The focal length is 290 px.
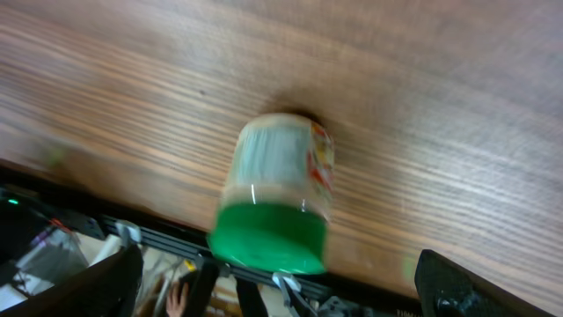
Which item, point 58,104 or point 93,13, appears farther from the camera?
point 58,104

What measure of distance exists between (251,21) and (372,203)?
0.562 feet

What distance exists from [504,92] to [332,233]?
18.9 cm

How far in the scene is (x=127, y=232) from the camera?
34.5 centimetres

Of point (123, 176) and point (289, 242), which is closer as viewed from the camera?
point (289, 242)

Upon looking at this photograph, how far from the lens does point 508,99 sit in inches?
6.12

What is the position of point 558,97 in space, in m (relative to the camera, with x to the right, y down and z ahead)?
(0.146, -0.031, 0.148)

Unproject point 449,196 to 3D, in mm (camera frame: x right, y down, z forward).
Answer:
(129, 30, 216)

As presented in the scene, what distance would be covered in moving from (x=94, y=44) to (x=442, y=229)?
12.02 inches

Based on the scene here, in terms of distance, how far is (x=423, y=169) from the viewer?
203mm

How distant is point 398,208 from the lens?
23.8 centimetres

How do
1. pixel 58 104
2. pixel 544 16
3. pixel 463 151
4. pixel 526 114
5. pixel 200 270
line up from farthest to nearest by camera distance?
pixel 200 270 → pixel 58 104 → pixel 463 151 → pixel 526 114 → pixel 544 16

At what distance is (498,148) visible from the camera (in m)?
0.177

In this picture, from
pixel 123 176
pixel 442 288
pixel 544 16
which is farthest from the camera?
pixel 123 176

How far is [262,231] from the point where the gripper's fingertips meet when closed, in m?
0.045

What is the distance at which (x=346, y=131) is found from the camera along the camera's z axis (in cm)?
19.6

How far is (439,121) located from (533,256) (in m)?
0.173

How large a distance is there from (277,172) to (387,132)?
8.4cm

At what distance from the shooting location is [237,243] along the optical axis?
0.146m

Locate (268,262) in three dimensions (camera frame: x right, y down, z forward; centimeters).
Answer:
(-0.5, 5.4, 14.8)

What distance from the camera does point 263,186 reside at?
5.94 inches

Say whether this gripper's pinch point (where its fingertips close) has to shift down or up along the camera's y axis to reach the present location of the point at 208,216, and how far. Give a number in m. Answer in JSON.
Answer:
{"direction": "down", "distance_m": 0.032}

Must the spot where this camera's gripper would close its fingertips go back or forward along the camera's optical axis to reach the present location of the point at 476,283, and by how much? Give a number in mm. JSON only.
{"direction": "back", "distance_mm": 26}

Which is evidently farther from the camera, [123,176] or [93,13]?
[123,176]

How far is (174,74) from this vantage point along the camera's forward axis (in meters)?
0.196

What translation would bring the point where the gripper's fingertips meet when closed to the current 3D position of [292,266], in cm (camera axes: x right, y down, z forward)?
(0.7, 2.1, 5.1)

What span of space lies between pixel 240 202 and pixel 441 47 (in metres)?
0.131
